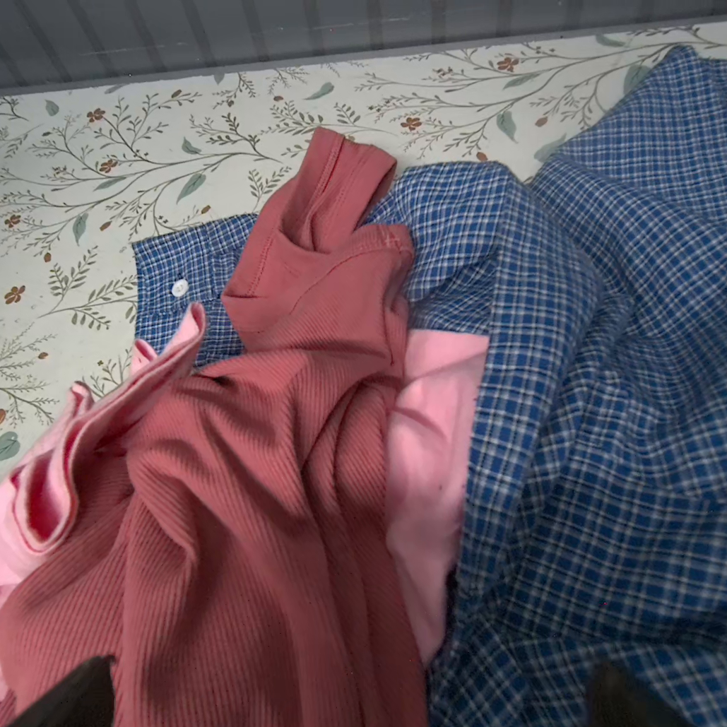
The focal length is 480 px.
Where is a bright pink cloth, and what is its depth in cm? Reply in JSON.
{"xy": [425, 504], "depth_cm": 15.9}
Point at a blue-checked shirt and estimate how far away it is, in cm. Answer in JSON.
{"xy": [675, 537], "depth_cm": 14.8}
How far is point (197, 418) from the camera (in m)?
0.159
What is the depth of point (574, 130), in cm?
33.7
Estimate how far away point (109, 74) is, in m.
0.506
